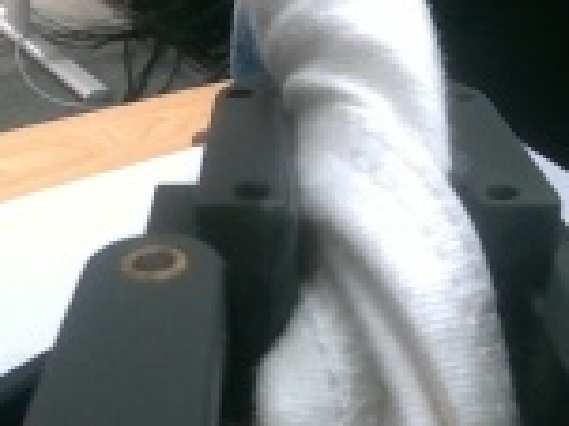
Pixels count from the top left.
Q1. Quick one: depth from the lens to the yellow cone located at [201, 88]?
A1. I don't see a yellow cone.

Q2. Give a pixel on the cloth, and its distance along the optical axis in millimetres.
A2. [374, 318], 85 mm

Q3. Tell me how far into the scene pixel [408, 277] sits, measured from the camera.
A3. 85 mm

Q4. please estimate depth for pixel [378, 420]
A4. 84 mm

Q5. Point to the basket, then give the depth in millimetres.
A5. I can't tell, because I don't see any basket.

